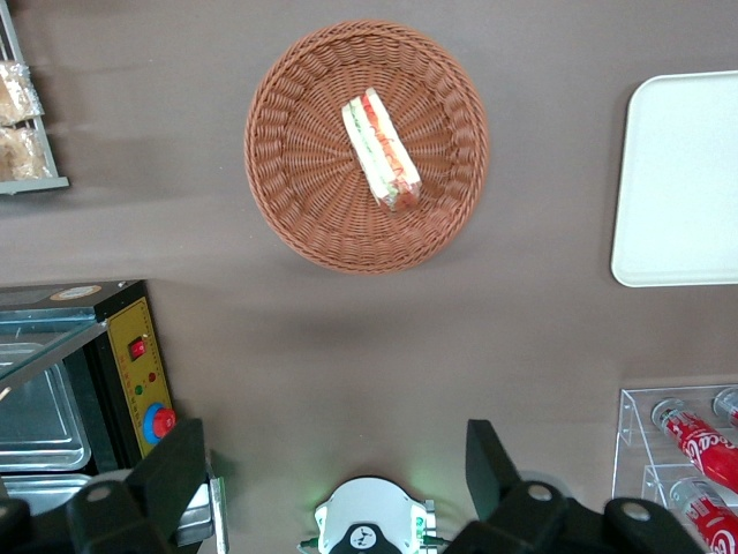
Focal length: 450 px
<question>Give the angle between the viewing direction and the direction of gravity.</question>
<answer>about 17 degrees</answer>
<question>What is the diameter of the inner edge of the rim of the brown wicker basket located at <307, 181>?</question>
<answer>about 27.7 cm</answer>
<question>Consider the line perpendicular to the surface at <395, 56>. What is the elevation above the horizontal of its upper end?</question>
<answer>about 30 degrees</answer>
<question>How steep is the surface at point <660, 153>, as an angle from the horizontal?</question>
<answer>about 0 degrees</answer>
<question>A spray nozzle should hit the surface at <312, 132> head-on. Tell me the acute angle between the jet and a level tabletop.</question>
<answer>about 88 degrees</answer>
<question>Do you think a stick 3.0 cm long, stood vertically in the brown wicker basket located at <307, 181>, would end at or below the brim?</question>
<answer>yes</answer>
